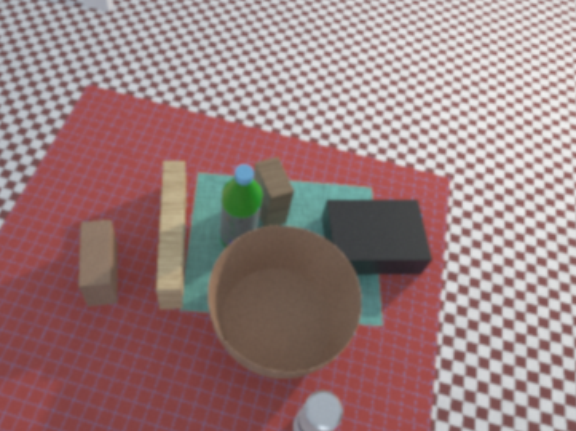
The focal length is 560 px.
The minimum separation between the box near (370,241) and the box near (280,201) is 7cm.
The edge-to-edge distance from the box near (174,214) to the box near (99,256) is 7cm.
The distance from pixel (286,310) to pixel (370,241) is 20cm.
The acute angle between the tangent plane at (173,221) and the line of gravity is 90°.
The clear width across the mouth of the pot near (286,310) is 24cm.
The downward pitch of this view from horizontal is 59°.
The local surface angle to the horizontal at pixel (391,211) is 0°.
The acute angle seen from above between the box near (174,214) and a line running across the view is 86°.
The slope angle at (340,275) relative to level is 81°.
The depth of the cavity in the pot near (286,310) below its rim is 12cm.
